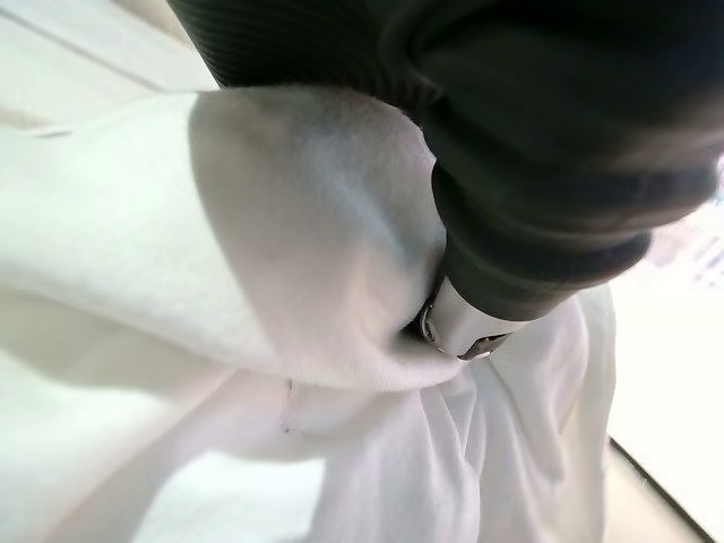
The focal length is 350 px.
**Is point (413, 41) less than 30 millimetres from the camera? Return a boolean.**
False

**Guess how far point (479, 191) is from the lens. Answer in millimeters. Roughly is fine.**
60

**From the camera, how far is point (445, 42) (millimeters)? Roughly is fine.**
48

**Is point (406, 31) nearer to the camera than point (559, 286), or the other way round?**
point (406, 31)

